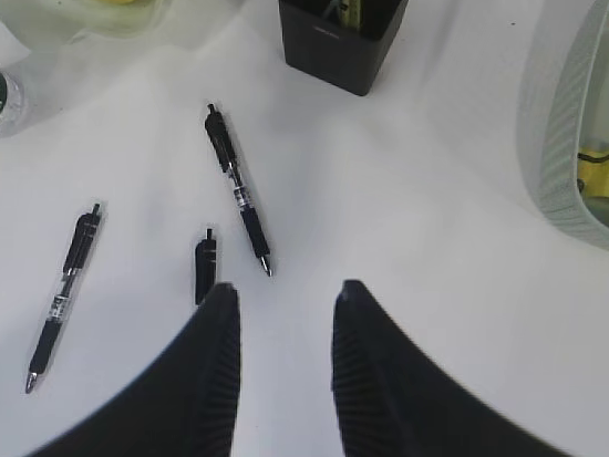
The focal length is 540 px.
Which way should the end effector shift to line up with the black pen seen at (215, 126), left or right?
left
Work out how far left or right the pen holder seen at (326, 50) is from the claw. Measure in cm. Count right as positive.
3.7
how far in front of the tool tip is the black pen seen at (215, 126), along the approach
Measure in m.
0.320
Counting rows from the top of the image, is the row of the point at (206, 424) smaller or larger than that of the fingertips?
larger
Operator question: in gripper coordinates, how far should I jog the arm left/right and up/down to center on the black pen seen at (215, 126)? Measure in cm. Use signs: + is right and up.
[-4.9, -6.6]
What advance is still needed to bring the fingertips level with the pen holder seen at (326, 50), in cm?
29.4
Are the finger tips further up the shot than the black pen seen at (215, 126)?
no
